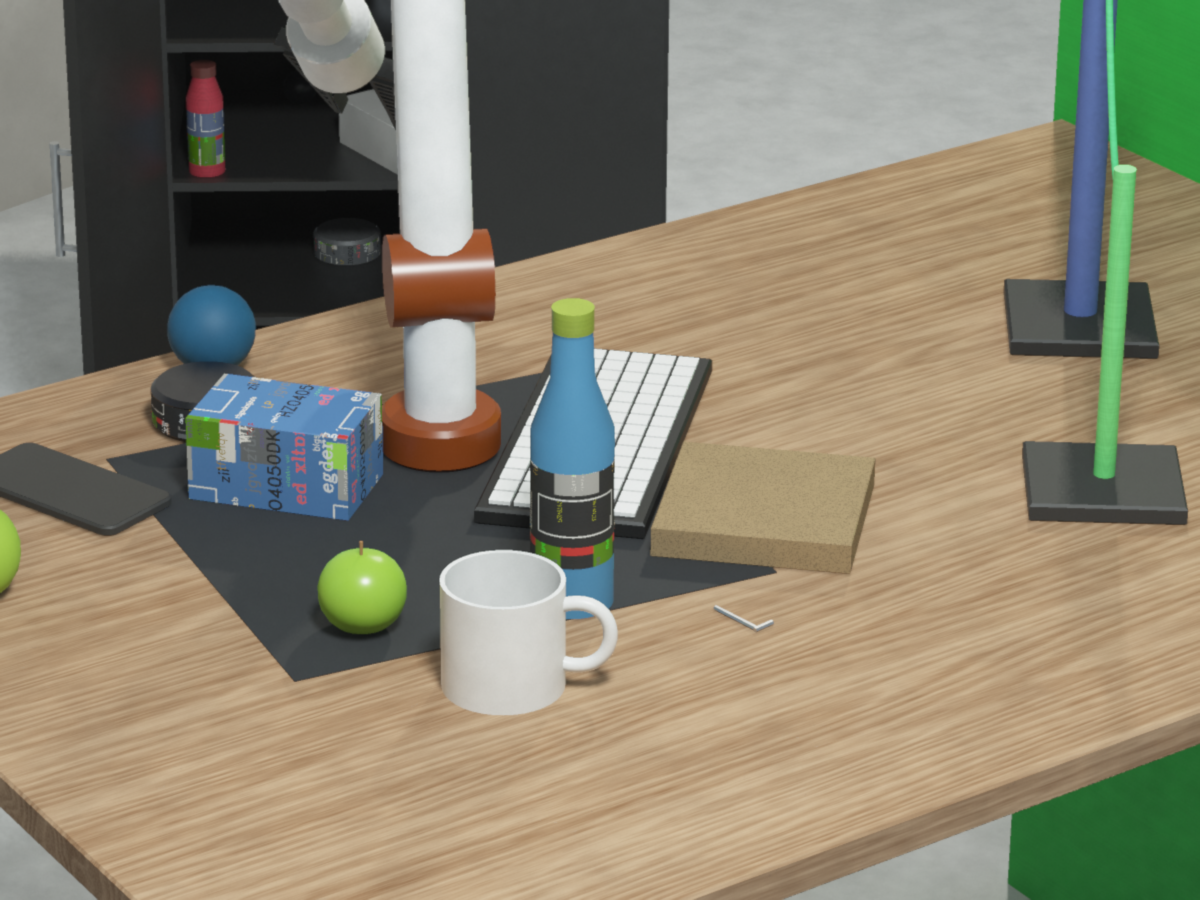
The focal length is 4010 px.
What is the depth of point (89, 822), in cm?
261.8
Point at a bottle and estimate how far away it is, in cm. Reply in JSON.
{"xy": [574, 462], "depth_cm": 281.5}
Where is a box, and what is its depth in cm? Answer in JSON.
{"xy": [764, 507], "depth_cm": 297.7}
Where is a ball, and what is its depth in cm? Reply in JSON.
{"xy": [211, 326], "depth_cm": 319.7}
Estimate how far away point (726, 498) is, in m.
2.990
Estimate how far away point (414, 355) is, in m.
3.062
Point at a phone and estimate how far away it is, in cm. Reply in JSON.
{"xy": [76, 490], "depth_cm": 303.1}
